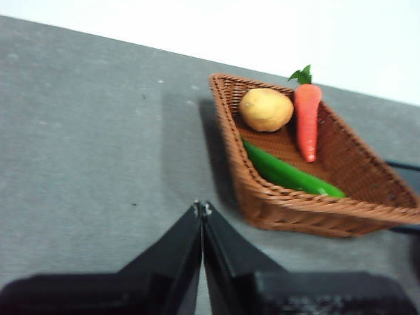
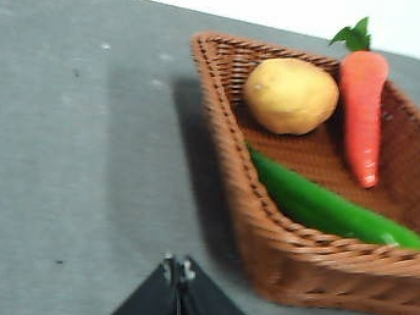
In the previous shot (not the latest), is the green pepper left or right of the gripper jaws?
Right

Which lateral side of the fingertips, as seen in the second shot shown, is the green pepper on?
Right

